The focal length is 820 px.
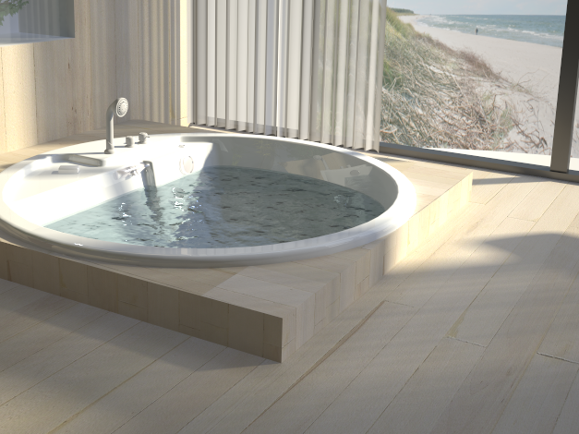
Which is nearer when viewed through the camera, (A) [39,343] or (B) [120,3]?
(A) [39,343]

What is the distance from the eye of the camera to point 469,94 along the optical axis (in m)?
13.7

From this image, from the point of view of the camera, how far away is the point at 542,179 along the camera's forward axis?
3834 millimetres

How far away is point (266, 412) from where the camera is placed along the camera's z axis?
6.30ft

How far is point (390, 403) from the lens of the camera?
1.97 metres

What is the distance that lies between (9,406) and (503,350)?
4.12 feet

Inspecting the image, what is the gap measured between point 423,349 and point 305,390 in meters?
0.39

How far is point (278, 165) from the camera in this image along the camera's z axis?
3.78 metres

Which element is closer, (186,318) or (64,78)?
(186,318)

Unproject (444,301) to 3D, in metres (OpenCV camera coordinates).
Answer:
(0.47, 0.25, 2.52)

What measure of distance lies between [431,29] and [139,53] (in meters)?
10.00

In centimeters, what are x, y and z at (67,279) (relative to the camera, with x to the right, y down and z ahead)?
(-65, 18, 244)

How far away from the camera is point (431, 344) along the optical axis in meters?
2.25

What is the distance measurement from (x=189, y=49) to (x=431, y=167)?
1705 millimetres

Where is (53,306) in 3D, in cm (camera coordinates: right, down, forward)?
(-69, 26, 241)

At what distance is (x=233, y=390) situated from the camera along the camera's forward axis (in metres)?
2.00

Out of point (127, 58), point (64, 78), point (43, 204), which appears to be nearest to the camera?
point (43, 204)

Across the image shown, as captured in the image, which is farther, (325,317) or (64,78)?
(64,78)

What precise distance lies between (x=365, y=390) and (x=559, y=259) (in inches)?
45.8

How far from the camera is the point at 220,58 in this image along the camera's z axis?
443 cm

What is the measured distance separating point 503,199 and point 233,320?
1745 mm

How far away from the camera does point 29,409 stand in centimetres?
190

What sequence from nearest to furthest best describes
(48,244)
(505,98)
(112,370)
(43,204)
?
(112,370)
(48,244)
(43,204)
(505,98)
